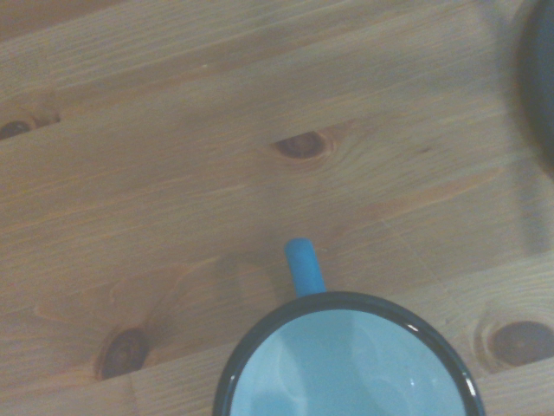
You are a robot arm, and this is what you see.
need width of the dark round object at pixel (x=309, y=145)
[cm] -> Around 1.2 cm across.
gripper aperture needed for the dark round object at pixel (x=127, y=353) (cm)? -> 2.4 cm wide.
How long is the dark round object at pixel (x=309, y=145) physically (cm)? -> I make the dark round object at pixel (x=309, y=145) about 2.2 cm.
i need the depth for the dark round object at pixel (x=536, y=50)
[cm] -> I'd estimate 26.4 cm.
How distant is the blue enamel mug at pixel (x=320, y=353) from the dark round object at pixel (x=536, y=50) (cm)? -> Around 18.5 cm, point to point.
